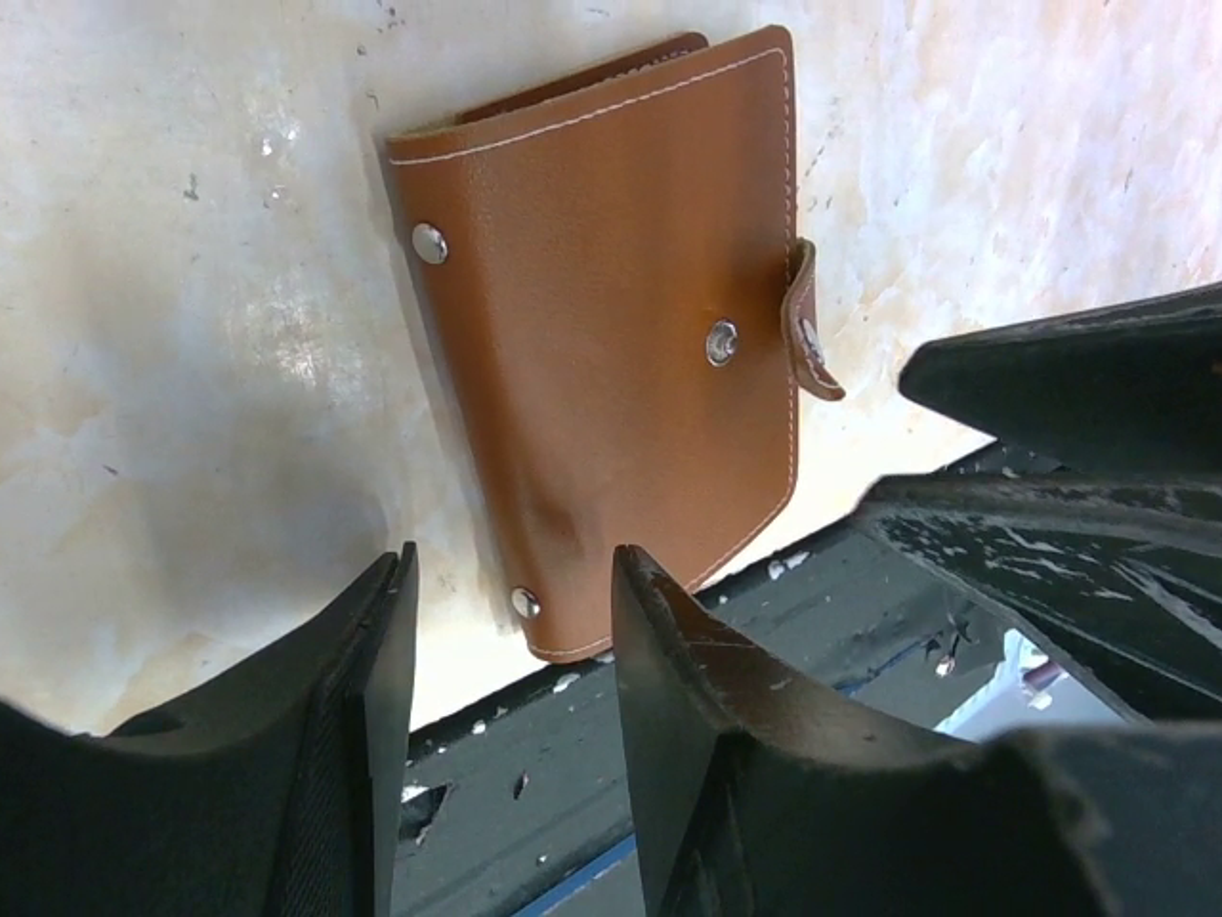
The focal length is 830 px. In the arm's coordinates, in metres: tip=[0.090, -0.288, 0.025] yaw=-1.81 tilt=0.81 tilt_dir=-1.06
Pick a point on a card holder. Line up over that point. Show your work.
Card holder: at (596, 195)
Where the gripper would land: (485, 549)
Offset right in the picture ≈ 0.013 m
Offset up in the picture ≈ 0.063 m
Picture right, in the arm's axes = (cos(yaw), sin(yaw)) = (cos(-1.81), sin(-1.81)) = (-0.237, -0.972)
Picture up, in the arm's axes = (-sin(yaw), cos(yaw)) = (0.972, -0.237)
Move = offset right × picture right + offset up × picture up = 0.013 × (-0.237, -0.972) + 0.063 × (0.972, -0.237) = (0.058, -0.028) m
Target = tip + move = (0.090, -0.288) + (0.058, -0.028) = (0.148, -0.316) m
Distance to move = √(0.058² + (-0.028)²) = 0.064 m
Lined up before moving (within 0.02 m)? 0.064 ≥ 0.02, so no
